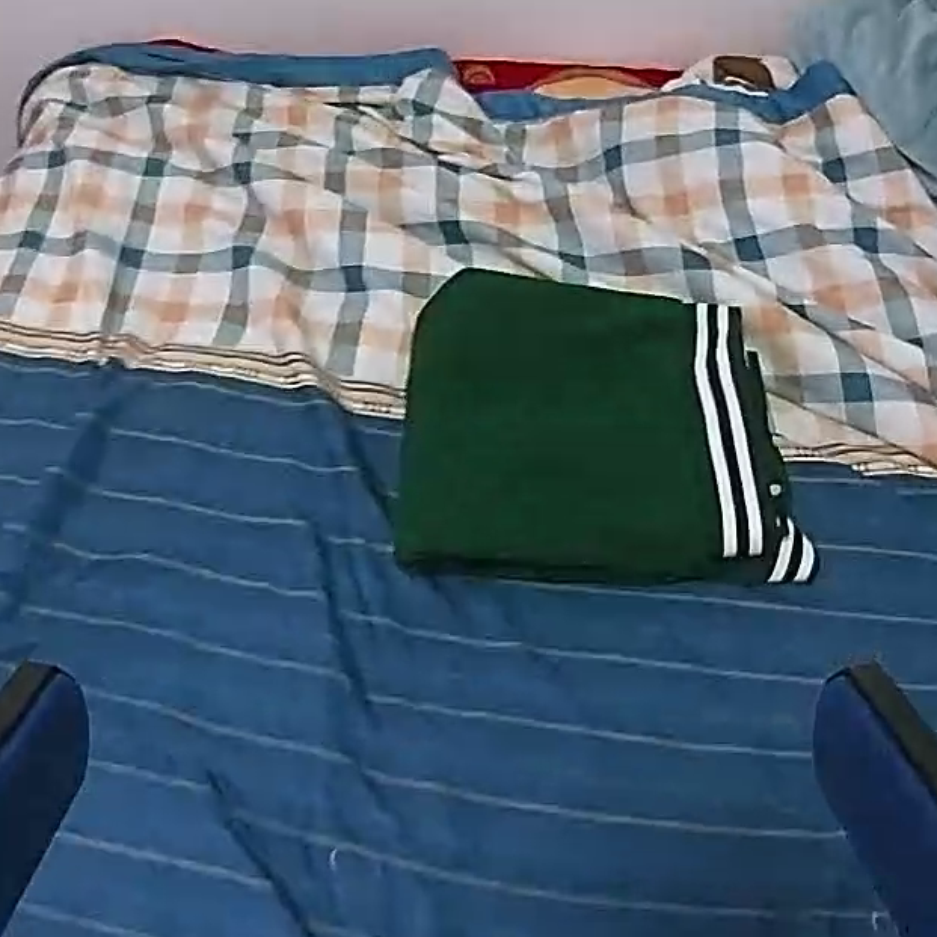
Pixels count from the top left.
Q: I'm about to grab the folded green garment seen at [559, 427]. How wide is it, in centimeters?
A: 31.3 centimeters
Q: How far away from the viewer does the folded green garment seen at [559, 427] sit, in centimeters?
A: 76.2 centimeters
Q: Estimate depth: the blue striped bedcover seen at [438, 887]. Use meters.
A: 0.581 meters
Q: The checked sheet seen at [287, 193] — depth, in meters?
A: 1.001 meters
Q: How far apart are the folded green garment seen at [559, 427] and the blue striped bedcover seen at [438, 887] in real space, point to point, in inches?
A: 15.0 inches
